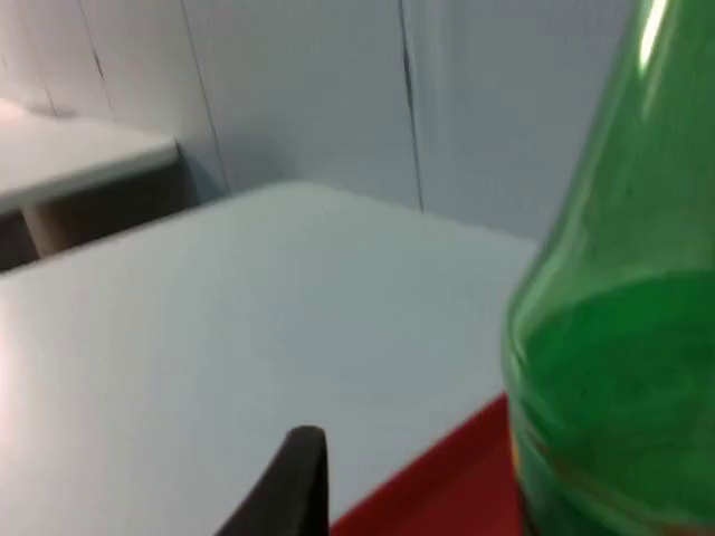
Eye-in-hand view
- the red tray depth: 29cm.
